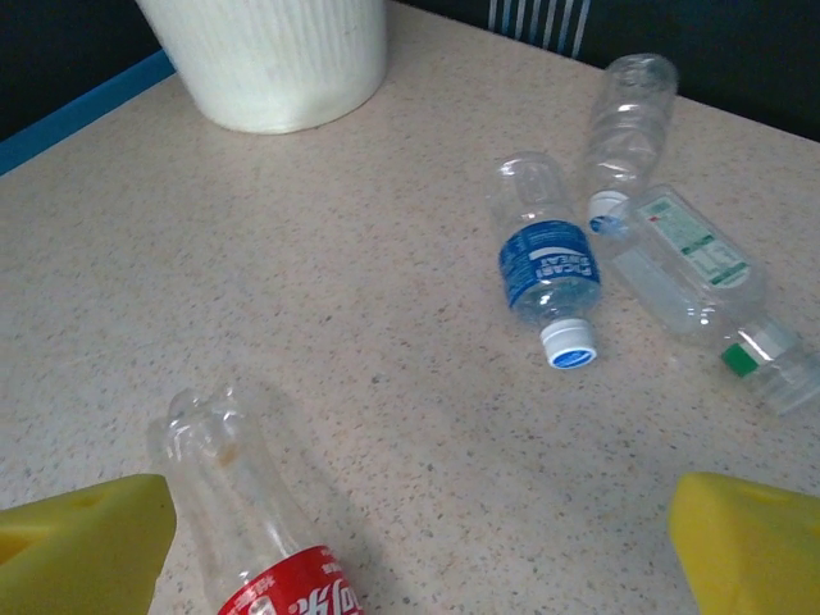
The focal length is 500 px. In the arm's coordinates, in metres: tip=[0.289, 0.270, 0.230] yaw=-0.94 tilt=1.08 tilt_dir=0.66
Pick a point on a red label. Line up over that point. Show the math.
Red label: at (305, 583)
Where the gripper would land: (440, 608)
Gap right in the picture ≈ -0.062 m
Gap up in the picture ≈ 0.005 m
Picture right, in the arm's axes = (cos(yaw), sin(yaw)) = (cos(-0.94), sin(-0.94)) = (0.590, -0.808)
Picture up, in the arm's axes = (-sin(yaw), cos(yaw)) = (0.808, 0.590)
Move = gap right × picture right + gap up × picture up = -0.062 × (0.590, -0.808) + 0.005 × (0.808, 0.590) = (-0.033, 0.053) m
Target = tip + move = (0.289, 0.270) + (-0.033, 0.053) = (0.256, 0.323) m
Length of the move = √((-0.033)² + 0.053²) = 0.062 m
Lined up to begin with (within 0.02 m)? 0.062 ≥ 0.02, so no
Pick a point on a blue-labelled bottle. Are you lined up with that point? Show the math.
Blue-labelled bottle: at (547, 265)
Where the gripper would land: (440, 608)
Gap right in the picture ≈ 0.074 m
Gap up in the picture ≈ 0.181 m
Picture right, in the arm's axes = (cos(yaw), sin(yaw)) = (cos(-0.94), sin(-0.94)) = (0.590, -0.808)
Picture up, in the arm's axes = (-sin(yaw), cos(yaw)) = (0.808, 0.590)
Move = gap right × picture right + gap up × picture up = 0.074 × (0.590, -0.808) + 0.181 × (0.808, 0.590) = (0.190, 0.047) m
Target = tip + move = (0.289, 0.270) + (0.190, 0.047) = (0.479, 0.317) m
Length of the move = √(0.190² + 0.047²) = 0.196 m
Lined up (within 0.02 m)? 0.196 ≥ 0.02, so no
